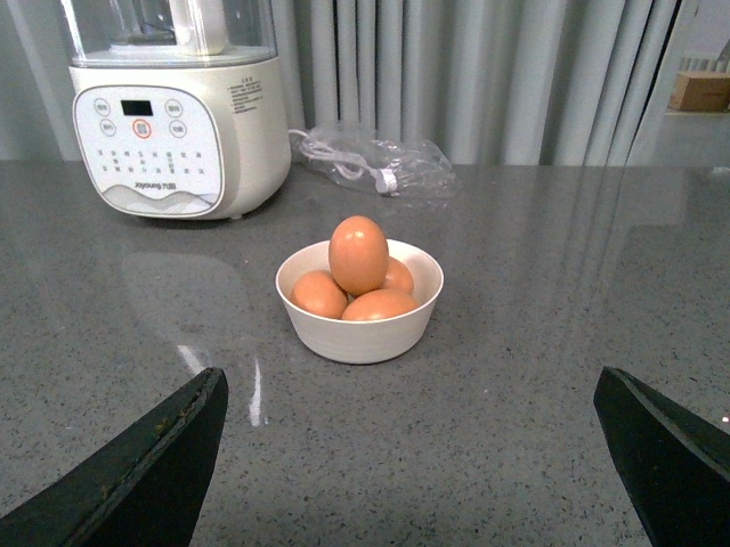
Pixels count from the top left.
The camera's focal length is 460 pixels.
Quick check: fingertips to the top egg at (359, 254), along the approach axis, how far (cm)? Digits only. 19.3
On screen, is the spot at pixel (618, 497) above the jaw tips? No.
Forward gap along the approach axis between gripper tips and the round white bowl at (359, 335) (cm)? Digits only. 15.1
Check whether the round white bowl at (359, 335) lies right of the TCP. No.
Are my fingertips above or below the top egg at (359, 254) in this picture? Below.
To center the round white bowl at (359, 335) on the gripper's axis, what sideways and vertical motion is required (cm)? 1.3 to the left and 10.2 down
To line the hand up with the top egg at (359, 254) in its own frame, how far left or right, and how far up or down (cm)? 1.3 to the left and 6.7 down
